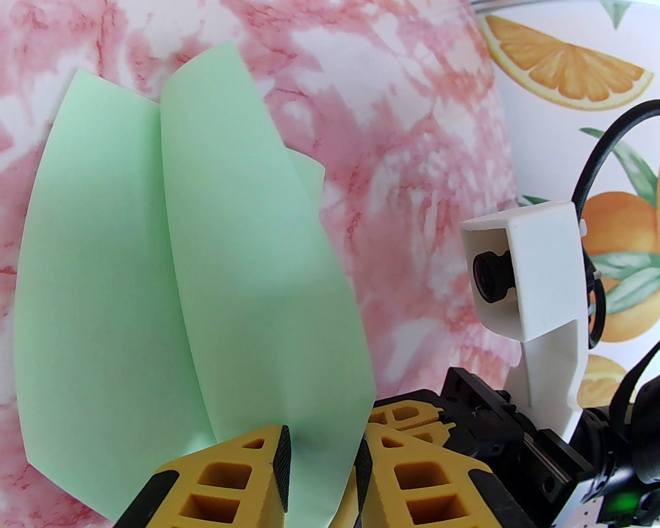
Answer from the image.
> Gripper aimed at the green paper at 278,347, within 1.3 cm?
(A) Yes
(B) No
(B)
